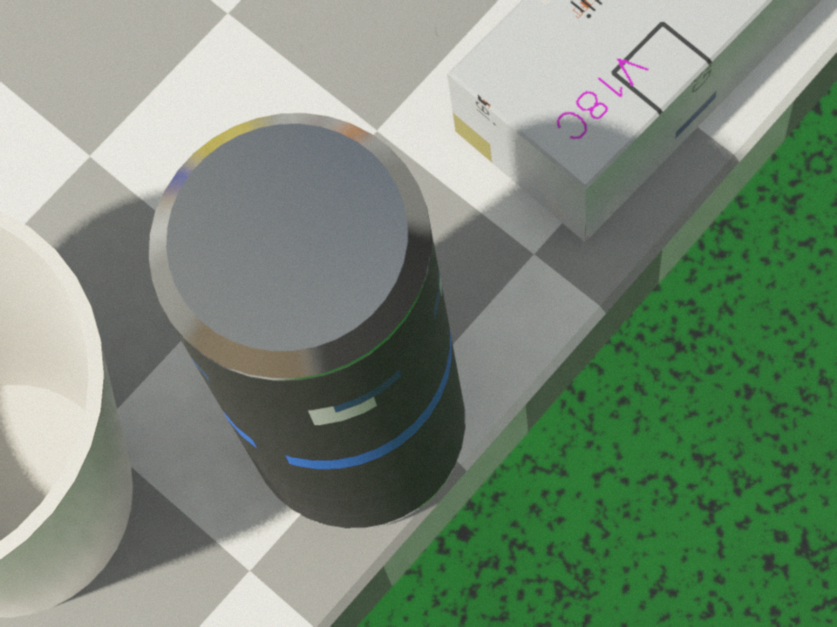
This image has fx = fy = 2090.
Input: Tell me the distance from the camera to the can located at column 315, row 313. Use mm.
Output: The can located at column 315, row 313 sits about 381 millimeters away.
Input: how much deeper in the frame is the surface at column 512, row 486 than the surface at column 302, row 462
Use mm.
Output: Estimated 833 millimeters.
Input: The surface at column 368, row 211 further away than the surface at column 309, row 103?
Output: Nope
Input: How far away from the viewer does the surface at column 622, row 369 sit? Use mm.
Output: Estimated at 1293 millimeters.
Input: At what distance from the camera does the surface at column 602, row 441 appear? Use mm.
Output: 1279 millimeters.
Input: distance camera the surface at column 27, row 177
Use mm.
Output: Around 540 millimeters.
